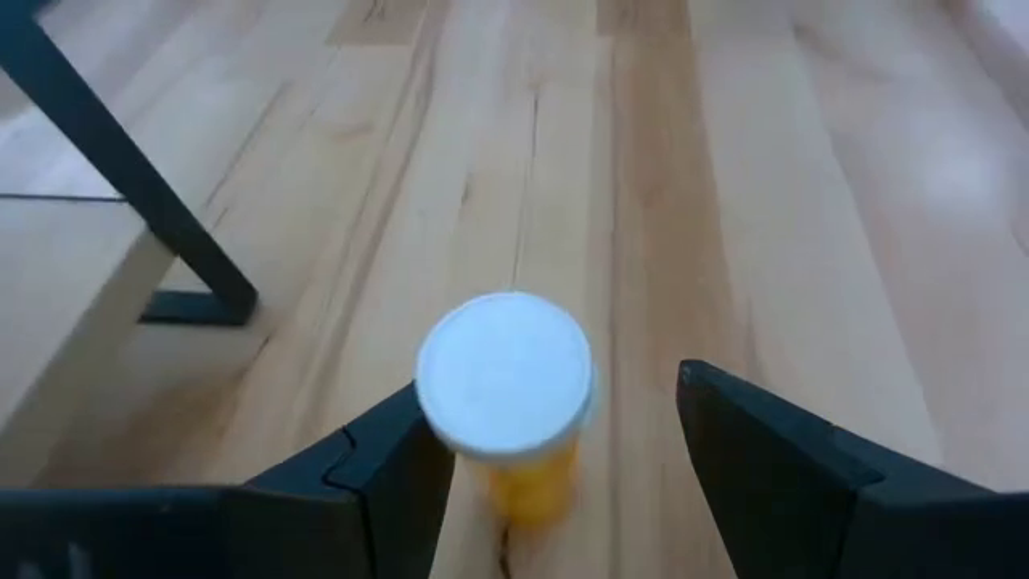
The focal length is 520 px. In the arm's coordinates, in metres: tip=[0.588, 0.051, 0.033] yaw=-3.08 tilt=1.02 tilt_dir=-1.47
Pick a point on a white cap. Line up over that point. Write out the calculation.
White cap: at (504, 386)
Spot straight below the gripper: (567, 385)
Error right in the picture ≈ -0.010 m
Error up in the picture ≈ -0.016 m
Picture right, in the arm's axes = (cos(yaw), sin(yaw)) = (cos(-3.08), sin(-3.08)) = (-0.998, -0.062)
Picture up, in the arm's axes = (-sin(yaw), cos(yaw)) = (0.062, -0.998)
Move = error right * picture right + error up * picture up = -0.010 * (-0.998, -0.062) + (-0.016) * (0.062, -0.998) = (0.009, 0.017) m
New position = tip + move = (0.588, 0.051) + (0.009, 0.017) = (0.597, 0.068) m
Distance to move = sqrt(0.009^2 + 0.017^2) = 0.019 m
Already lined up (within 0.02 m)? 0.019 < 0.02, so yes
